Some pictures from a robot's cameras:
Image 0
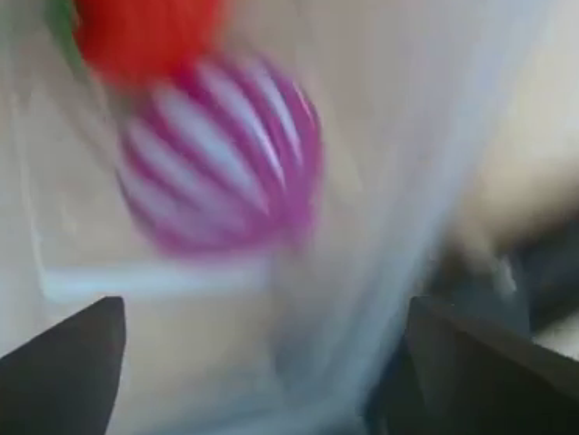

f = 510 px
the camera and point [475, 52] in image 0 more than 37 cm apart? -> nope
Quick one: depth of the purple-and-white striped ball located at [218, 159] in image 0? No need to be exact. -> approximately 12 cm
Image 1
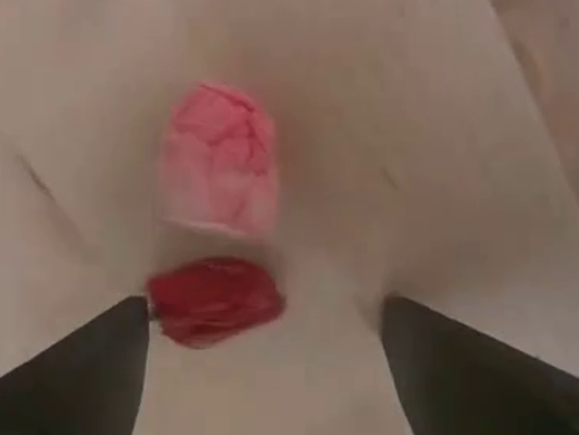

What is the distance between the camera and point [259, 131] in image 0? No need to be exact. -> approximately 12 cm
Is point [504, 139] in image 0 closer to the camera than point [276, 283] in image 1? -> nope
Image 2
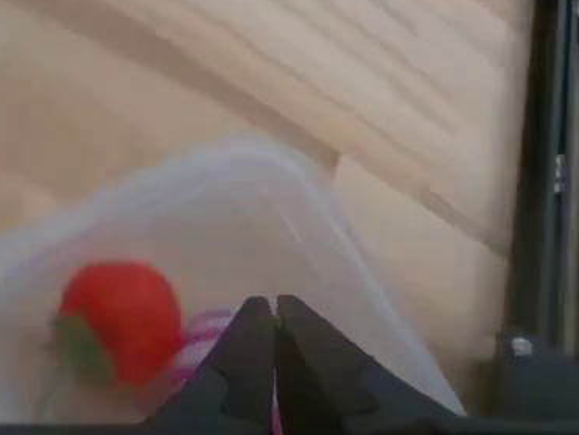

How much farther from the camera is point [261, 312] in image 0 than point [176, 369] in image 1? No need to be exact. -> 10 cm
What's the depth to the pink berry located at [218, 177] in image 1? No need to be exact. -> approximately 9 cm
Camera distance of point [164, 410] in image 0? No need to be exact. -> approximately 24 cm
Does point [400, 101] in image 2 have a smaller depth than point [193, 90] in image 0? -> nope
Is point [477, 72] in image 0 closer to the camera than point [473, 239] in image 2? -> yep
